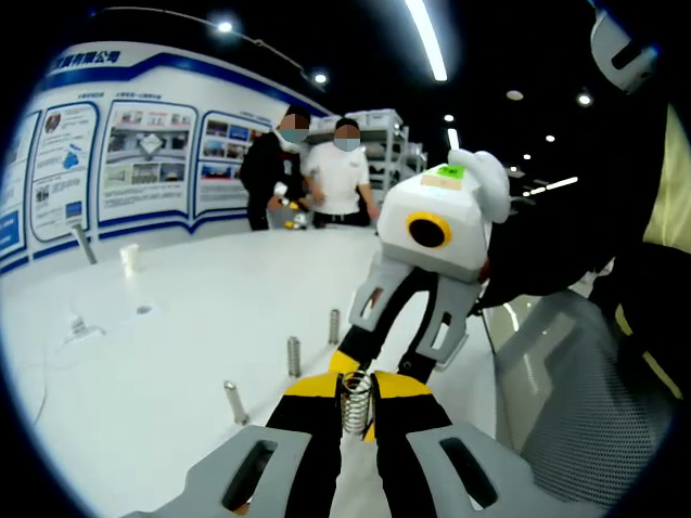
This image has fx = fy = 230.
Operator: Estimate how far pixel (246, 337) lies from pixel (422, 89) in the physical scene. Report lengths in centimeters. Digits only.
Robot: 376.0
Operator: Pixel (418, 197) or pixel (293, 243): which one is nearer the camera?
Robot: pixel (418, 197)
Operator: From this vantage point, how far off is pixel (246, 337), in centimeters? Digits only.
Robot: 32.6
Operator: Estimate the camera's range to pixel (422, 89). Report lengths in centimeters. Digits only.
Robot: 262.5
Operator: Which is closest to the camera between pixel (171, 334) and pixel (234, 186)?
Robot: pixel (171, 334)
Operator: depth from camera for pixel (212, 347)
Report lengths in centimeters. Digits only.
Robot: 28.4
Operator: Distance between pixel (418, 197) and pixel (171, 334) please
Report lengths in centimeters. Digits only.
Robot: 40.0
